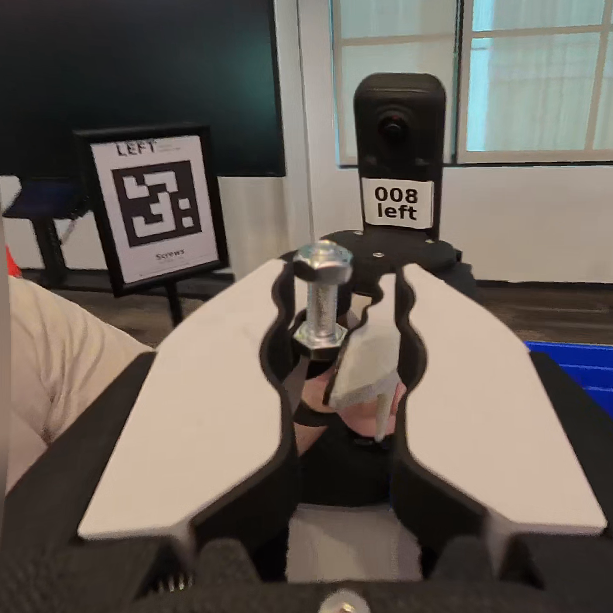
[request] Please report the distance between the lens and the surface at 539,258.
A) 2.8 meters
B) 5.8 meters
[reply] A) 2.8 meters
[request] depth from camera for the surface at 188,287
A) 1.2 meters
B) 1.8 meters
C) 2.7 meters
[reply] B) 1.8 meters
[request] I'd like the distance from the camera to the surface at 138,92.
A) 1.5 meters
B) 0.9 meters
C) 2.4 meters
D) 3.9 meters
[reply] A) 1.5 meters
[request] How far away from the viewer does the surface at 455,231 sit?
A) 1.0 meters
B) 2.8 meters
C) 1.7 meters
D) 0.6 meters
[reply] B) 2.8 meters
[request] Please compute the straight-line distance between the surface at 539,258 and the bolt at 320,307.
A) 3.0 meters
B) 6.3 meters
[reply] A) 3.0 meters
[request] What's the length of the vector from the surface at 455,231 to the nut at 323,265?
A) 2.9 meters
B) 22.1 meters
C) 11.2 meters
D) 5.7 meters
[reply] A) 2.9 meters
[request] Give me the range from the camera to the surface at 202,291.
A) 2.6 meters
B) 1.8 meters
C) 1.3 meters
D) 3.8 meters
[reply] B) 1.8 meters
